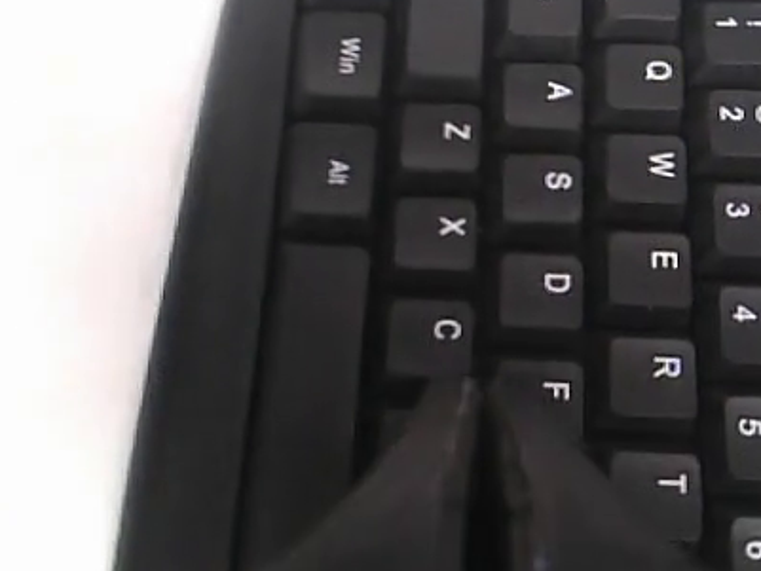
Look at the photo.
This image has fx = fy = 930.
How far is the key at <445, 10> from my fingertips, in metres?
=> 0.099 m.
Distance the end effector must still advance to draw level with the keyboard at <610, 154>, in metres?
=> 0.065 m.
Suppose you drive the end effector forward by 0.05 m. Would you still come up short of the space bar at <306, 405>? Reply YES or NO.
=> NO.
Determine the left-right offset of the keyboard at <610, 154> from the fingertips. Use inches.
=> Right 1.0 in.
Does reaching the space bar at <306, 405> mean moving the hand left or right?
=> Left.
